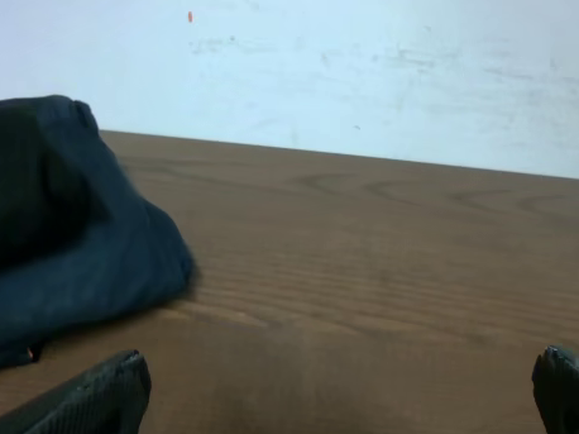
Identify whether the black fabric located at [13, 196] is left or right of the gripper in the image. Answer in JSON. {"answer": "left"}
